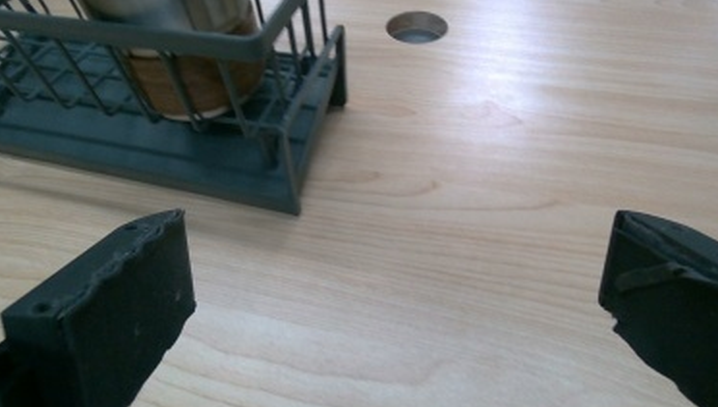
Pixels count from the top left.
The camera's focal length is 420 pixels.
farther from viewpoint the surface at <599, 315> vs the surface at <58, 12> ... the surface at <58, 12>
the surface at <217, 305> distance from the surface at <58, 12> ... 36.4 cm
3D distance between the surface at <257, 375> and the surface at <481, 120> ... 19.6 cm
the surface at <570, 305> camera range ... 19.0 cm
